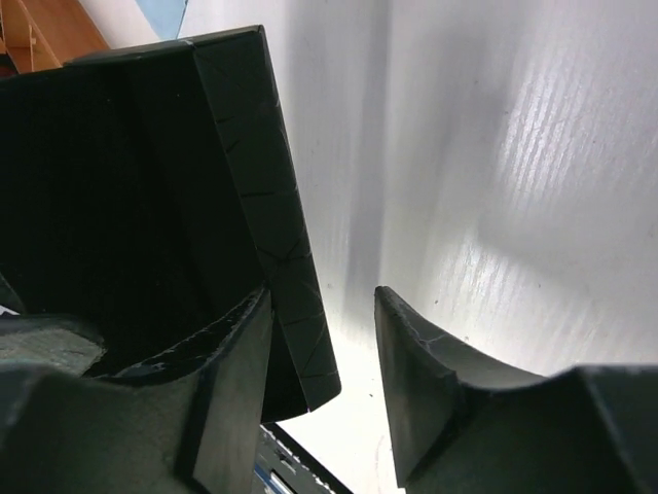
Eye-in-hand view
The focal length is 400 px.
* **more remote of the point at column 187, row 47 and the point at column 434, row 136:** The point at column 434, row 136.
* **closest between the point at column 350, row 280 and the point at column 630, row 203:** The point at column 630, row 203.
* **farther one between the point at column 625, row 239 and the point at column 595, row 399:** The point at column 625, row 239.
